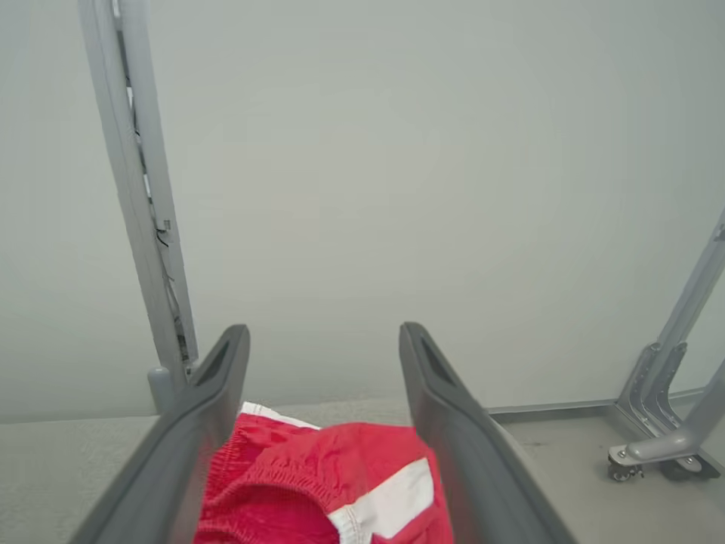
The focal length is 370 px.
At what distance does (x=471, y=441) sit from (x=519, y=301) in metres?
0.673

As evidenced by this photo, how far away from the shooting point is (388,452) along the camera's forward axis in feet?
0.746

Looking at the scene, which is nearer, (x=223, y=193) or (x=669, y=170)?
(x=223, y=193)

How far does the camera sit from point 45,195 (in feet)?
1.520

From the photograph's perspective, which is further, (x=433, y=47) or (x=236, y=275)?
(x=236, y=275)

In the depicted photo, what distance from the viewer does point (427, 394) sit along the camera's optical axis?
0.081 m

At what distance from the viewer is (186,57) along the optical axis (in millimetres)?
443

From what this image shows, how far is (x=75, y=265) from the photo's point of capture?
1.668 ft

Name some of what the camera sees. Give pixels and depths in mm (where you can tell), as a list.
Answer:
- red garment [305,483]
- pale wall [364,151]: 535 mm
- grey post [137,189]: 492 mm

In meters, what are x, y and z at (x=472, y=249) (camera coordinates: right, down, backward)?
(0.175, -0.035, -0.633)

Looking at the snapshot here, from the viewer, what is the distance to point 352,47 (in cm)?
47.2

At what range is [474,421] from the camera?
0.241 ft

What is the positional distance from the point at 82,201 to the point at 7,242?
13.4 centimetres

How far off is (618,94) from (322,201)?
0.426 metres

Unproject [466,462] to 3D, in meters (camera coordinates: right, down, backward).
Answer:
(0.018, 0.034, -0.066)

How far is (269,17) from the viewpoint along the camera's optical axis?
441 mm

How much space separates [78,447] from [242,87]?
441 millimetres

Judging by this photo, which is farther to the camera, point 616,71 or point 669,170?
point 669,170
